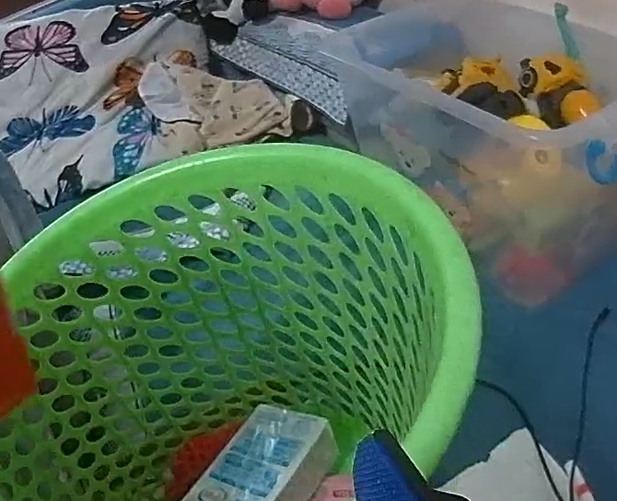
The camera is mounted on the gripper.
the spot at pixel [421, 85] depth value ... 61 cm
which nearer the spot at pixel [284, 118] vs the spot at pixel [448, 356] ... the spot at pixel [448, 356]
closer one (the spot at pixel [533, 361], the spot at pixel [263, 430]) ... the spot at pixel [263, 430]
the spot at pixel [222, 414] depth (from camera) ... 45 cm
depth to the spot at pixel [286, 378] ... 44 cm
